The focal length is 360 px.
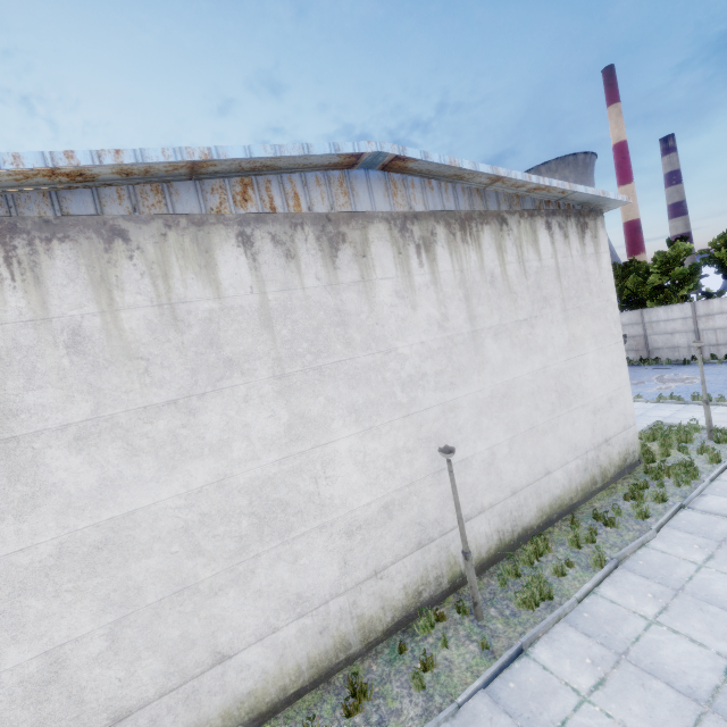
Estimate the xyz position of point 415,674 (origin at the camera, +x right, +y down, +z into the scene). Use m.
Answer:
(0.84, 5.05, 5.91)

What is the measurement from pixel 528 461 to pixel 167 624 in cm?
794

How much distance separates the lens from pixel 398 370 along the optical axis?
7215mm

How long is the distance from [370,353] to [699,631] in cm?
693

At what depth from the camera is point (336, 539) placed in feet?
21.2

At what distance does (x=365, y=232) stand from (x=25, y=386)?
18.5 ft

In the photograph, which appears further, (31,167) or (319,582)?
(319,582)

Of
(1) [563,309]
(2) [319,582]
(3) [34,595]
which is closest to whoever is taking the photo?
(3) [34,595]

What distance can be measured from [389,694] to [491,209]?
976 cm

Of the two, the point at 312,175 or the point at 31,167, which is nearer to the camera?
the point at 31,167

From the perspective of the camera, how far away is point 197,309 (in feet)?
18.1

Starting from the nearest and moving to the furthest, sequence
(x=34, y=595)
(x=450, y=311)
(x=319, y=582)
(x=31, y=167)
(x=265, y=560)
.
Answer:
(x=31, y=167), (x=34, y=595), (x=265, y=560), (x=319, y=582), (x=450, y=311)

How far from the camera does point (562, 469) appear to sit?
958 centimetres

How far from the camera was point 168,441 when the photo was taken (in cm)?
527

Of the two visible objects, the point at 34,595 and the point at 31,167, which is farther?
the point at 34,595

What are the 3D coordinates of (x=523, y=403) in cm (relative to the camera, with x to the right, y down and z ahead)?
(392, 99, 894)

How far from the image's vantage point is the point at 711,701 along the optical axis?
190 inches

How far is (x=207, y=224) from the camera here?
5629mm

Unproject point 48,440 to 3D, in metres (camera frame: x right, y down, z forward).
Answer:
(-4.01, 0.98, 4.62)

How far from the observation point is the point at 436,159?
280 inches

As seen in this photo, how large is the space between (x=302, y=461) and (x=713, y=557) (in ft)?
27.3

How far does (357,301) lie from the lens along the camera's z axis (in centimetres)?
684

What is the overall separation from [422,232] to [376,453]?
4636 mm
